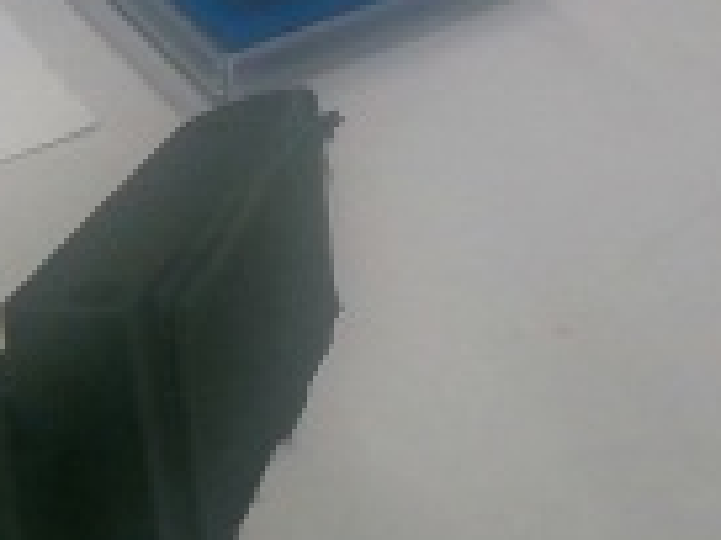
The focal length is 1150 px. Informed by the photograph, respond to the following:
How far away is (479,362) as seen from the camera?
0.200 metres

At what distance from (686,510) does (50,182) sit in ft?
0.404

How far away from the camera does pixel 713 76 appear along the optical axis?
0.263 metres

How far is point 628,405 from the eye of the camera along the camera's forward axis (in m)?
0.197

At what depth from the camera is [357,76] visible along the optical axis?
24.6 cm

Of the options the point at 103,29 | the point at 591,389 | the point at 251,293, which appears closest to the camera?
the point at 251,293

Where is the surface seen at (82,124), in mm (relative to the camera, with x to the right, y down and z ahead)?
(-50, -28, 227)

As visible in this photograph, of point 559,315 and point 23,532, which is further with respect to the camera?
point 559,315

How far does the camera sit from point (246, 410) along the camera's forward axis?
87mm

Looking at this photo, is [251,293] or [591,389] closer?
[251,293]

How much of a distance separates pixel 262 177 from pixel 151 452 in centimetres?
2.3

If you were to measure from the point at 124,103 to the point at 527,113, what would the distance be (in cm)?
8.1

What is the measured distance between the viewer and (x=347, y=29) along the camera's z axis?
241 millimetres

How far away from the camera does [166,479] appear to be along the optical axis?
0.076 m

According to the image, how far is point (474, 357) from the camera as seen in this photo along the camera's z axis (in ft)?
0.659

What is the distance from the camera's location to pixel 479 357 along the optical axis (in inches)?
7.91

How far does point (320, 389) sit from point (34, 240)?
55mm

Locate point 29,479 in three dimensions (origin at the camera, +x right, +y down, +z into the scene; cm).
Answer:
(-1.8, 1.2, 7.3)

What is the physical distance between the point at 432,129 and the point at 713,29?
0.089m

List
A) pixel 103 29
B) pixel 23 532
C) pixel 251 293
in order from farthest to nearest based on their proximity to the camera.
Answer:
pixel 103 29 → pixel 251 293 → pixel 23 532

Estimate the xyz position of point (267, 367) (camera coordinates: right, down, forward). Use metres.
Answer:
(-0.006, 0.007, 0.090)
